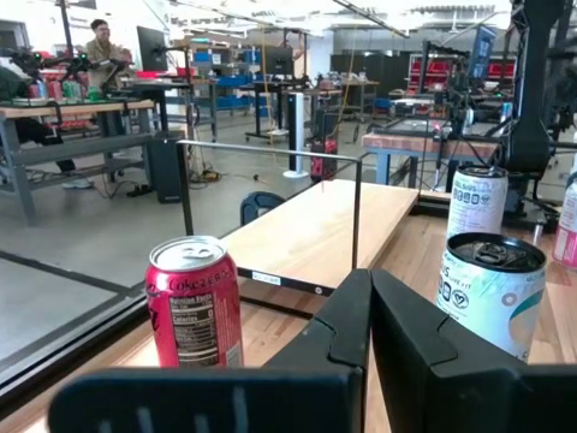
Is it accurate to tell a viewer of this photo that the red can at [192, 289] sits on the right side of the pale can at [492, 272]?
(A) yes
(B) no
(B)
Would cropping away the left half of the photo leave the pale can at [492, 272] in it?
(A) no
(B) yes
(B)
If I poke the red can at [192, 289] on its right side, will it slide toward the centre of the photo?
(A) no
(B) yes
(A)
